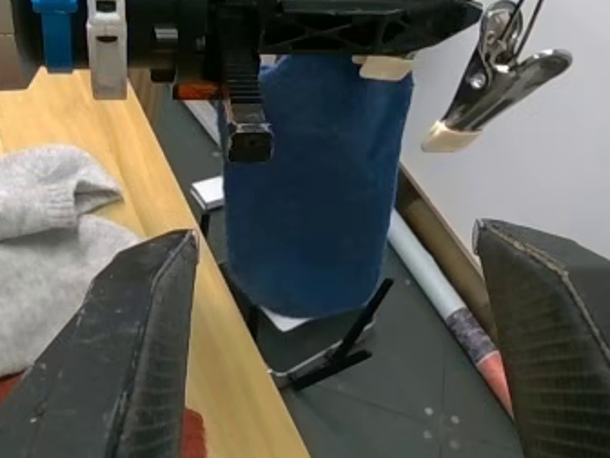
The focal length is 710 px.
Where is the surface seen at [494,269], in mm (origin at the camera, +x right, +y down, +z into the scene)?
(26, 5, 98)

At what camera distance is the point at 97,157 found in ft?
1.492

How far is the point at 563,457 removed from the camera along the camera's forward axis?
0.078m

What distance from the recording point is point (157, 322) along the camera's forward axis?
0.078m

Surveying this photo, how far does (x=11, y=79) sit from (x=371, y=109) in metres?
0.134

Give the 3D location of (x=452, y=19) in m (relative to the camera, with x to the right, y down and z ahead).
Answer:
(0.049, -0.069, 0.231)

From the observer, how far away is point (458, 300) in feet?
4.107

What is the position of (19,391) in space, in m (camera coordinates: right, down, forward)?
(-0.027, 0.015, 0.067)

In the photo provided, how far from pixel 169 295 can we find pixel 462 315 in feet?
3.883

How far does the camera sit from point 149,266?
8.6 cm

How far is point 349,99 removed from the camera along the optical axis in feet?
0.885

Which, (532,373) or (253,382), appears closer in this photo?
(532,373)

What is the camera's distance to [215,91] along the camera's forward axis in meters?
0.223

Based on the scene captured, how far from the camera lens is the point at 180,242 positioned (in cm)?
9.6

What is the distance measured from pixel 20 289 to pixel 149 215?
0.096 metres

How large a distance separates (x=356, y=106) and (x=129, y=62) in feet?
0.320

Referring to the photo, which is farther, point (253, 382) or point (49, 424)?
point (253, 382)

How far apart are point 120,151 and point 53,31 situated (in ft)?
0.907

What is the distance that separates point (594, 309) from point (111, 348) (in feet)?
0.160

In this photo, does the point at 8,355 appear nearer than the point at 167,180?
Yes

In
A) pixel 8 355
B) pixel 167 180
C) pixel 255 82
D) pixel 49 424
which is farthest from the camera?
pixel 167 180

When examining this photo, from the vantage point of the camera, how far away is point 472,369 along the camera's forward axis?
4.044 ft

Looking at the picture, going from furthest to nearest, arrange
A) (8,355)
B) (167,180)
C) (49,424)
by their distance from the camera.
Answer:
(167,180) → (8,355) → (49,424)
